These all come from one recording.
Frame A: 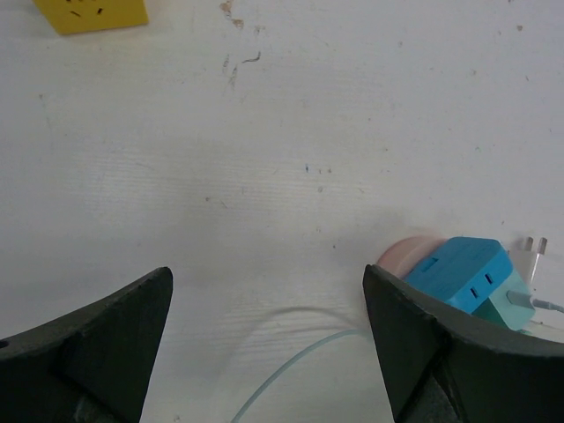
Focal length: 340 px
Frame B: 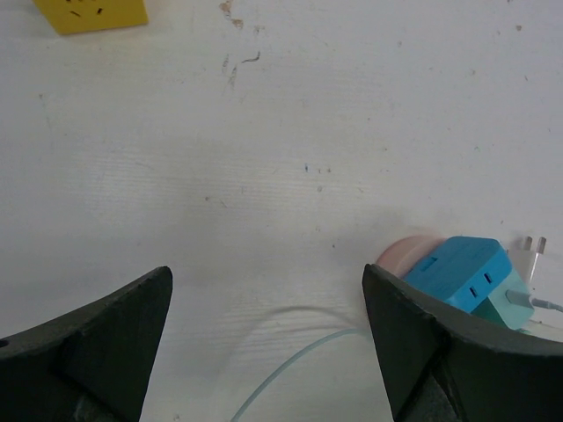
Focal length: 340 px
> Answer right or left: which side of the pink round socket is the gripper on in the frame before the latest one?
Left
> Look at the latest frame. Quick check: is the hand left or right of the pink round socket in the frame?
Left
